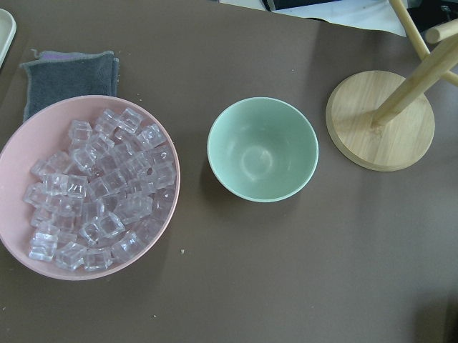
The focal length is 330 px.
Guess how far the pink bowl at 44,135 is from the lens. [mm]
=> 387 millimetres
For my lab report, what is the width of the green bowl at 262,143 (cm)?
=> 13.3 centimetres
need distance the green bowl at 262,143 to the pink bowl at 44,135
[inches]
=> 10.6 inches
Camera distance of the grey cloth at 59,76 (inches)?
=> 18.7 inches
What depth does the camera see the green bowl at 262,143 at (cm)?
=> 44.4 centimetres
